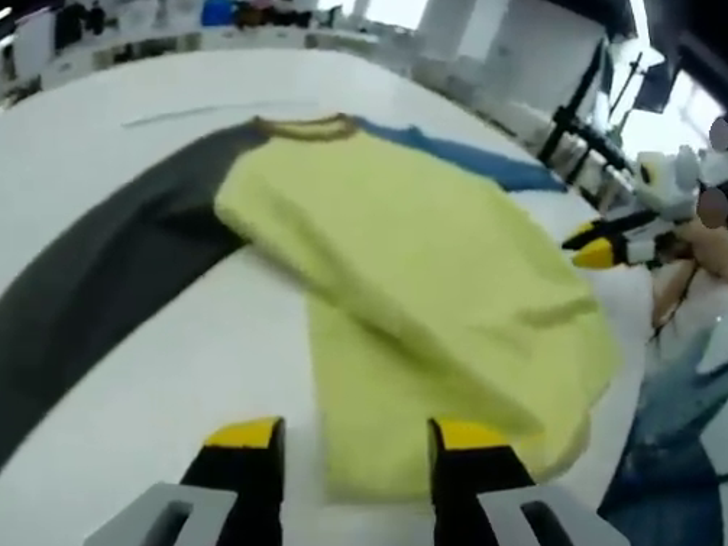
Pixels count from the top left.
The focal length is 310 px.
Going straight from the wide white table @ column 168, row 371 to the surface at column 181, row 226 covers 104 millimetres.
The wide white table @ column 168, row 371 appears at a camera distance of 121 millimetres.
In the real scene, the surface at column 262, row 316 and the surface at column 421, row 480 are separated by 117 millimetres, point to point.
The surface at column 262, row 217 has a depth from the camera of 190 millimetres.
Relative to the camera, the surface at column 249, row 131 sits at a depth of 294 millimetres.
